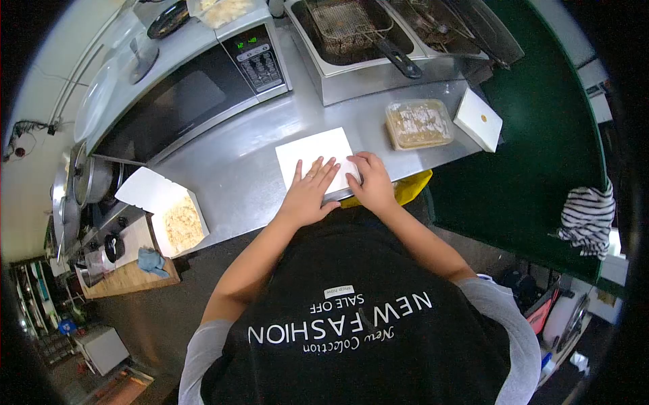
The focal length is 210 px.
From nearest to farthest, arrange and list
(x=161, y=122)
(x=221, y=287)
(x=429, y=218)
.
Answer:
(x=221, y=287)
(x=161, y=122)
(x=429, y=218)

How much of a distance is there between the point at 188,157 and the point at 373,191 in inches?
20.62

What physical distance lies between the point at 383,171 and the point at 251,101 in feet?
1.278

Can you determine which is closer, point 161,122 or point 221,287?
point 221,287

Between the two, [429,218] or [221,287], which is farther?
[429,218]

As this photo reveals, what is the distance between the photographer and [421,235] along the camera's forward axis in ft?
1.197

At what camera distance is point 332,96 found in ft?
1.692

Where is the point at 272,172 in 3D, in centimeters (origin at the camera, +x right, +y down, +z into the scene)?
(-11.7, -9.3, 52.4)

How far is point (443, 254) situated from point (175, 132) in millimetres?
725

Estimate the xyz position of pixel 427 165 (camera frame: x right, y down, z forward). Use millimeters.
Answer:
(297, -118, 498)

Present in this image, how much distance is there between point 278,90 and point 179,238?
1.659 ft

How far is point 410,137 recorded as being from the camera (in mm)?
432

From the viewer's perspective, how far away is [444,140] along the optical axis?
428mm

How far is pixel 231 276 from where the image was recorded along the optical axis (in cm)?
34.9

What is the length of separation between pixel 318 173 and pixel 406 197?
1.588 feet

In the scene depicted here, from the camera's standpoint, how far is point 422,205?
1.338 m

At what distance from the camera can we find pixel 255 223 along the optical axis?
528 millimetres

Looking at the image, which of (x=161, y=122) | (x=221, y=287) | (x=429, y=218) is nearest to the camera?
(x=221, y=287)

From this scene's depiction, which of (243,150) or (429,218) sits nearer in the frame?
(243,150)

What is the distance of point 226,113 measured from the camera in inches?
19.35

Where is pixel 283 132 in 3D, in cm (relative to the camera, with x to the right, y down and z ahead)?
(-9.2, -20.4, 52.7)

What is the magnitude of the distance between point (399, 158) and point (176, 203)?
64.4 centimetres

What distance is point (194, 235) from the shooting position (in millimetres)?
506
